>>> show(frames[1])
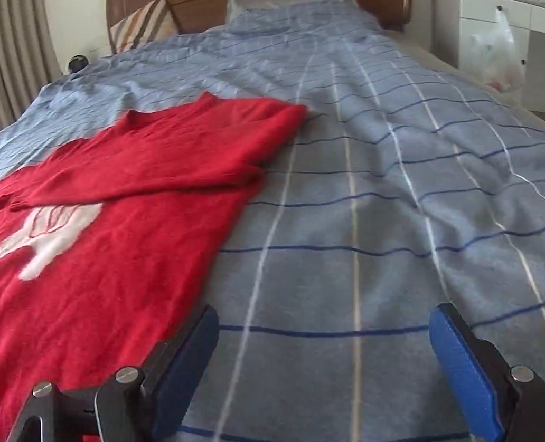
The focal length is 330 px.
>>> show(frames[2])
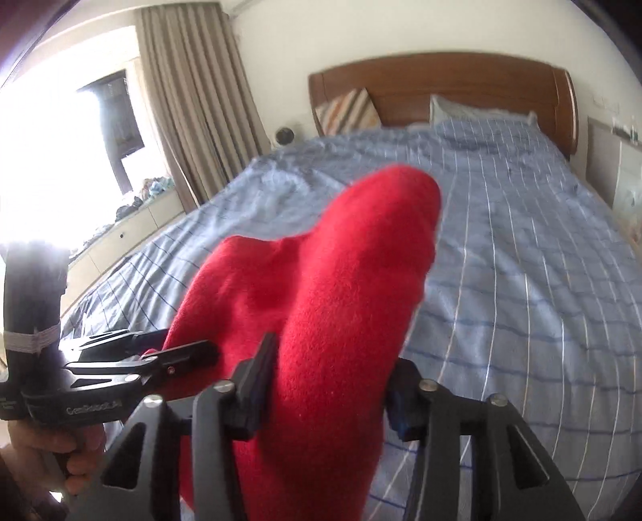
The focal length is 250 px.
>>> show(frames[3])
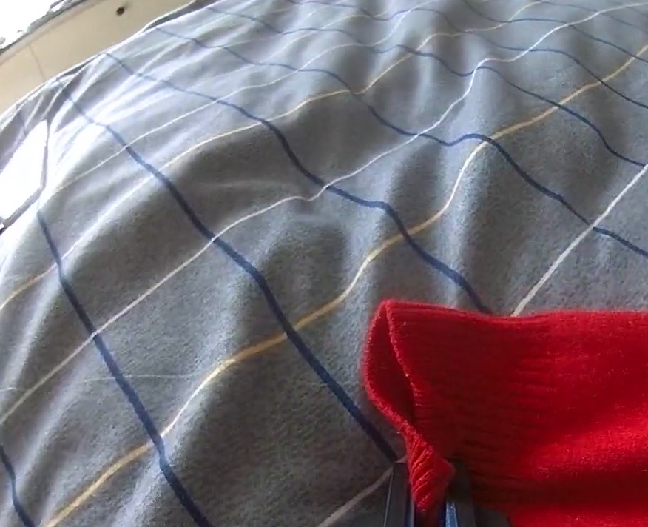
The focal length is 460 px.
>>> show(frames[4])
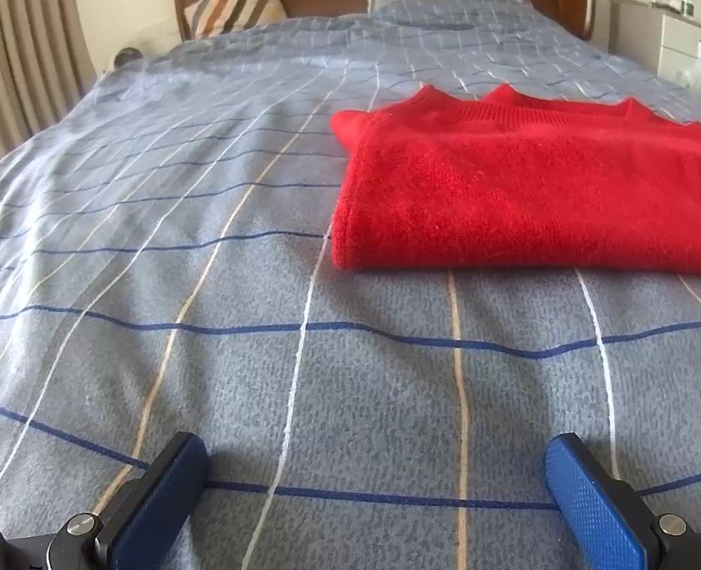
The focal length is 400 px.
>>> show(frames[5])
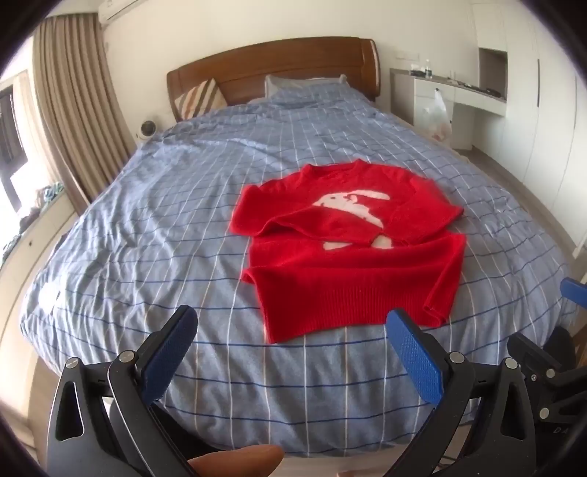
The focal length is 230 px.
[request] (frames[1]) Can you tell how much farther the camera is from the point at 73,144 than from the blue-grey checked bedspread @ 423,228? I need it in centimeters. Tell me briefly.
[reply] Approximately 24.8 centimeters.
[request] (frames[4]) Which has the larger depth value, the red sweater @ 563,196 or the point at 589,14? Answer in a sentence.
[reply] That would be the point at 589,14.
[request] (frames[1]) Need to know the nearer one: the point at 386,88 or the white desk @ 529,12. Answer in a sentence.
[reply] That would be the point at 386,88.
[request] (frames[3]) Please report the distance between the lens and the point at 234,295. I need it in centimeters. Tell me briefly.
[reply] Looks like 12.9 centimeters.
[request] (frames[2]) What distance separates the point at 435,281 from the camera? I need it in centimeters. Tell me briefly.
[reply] 28.9 centimeters, roughly.
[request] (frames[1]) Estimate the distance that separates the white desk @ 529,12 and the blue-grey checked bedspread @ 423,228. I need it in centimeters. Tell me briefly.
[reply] Roughly 169.4 centimeters in a straight line.
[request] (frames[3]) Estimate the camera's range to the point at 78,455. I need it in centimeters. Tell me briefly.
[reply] About 10.5 centimeters from the camera.
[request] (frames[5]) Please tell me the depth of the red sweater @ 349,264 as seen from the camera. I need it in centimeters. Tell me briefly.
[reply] Roughly 29.8 centimeters from the viewpoint.
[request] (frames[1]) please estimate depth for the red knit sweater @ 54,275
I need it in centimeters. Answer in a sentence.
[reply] That's 17.7 centimeters.
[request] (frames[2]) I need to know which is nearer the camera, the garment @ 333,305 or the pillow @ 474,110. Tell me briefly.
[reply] The garment.
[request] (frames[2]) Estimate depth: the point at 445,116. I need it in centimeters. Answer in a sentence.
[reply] It's 94.1 centimeters away.
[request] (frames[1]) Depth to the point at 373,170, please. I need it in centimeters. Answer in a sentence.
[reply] The depth is 23.0 centimeters.
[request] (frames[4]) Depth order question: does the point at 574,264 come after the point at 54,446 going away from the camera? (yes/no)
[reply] Yes.
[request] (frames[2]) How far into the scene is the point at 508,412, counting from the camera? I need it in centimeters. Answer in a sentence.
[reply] Its depth is about 5.5 centimeters.
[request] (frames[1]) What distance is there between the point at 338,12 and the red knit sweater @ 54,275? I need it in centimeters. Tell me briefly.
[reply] Roughly 144.5 centimeters.
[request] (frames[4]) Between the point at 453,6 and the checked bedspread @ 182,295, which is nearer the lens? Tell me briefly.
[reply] Looks like the checked bedspread @ 182,295.
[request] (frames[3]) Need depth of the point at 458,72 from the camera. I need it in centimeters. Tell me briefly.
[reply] 20.8 centimeters or so.
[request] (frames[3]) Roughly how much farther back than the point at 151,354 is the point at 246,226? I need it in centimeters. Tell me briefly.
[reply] Roughly 2.8 centimeters.
